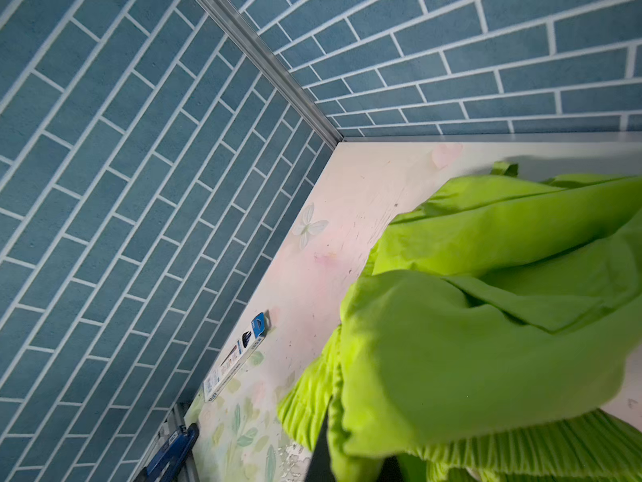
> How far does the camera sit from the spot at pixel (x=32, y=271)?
50.1cm
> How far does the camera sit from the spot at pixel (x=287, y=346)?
50.3cm
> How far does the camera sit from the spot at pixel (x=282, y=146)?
67.3cm
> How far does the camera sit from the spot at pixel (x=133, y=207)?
55.1cm
